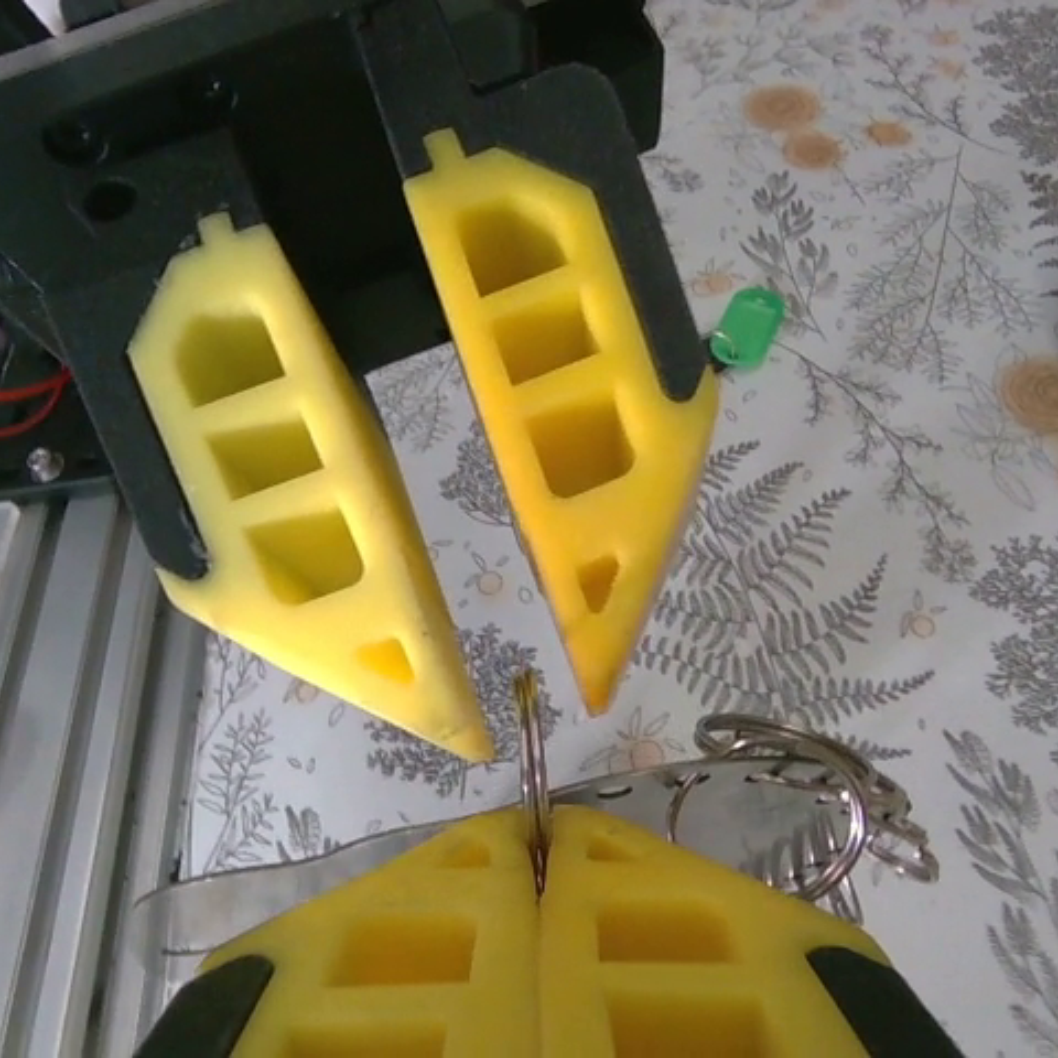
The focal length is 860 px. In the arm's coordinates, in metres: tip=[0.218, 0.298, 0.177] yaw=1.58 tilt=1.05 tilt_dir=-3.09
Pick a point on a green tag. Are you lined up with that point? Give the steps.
Green tag: pixel (748, 329)
Going straight down, the gripper lands at: (586, 1015)
Error right in the picture ≈ 0.080 m
Error up in the picture ≈ 0.241 m
Picture right, in the arm's axes = (cos(yaw), sin(yaw)) = (cos(1.58), sin(1.58)) = (-0.009, 1.000)
Picture up, in the arm's axes = (-sin(yaw), cos(yaw)) = (-1.000, -0.009)
Move = error right × picture right + error up × picture up = 0.080 × (-0.009, 1.000) + 0.241 × (-1.000, -0.009) = (-0.242, 0.078) m
Target = tip + move = (0.218, 0.298) + (-0.242, 0.078) = (-0.024, 0.376) m
Distance to move = √((-0.242)² + 0.078²) = 0.254 m
Lined up (within 0.02 m)? 0.254 ≥ 0.02, so no
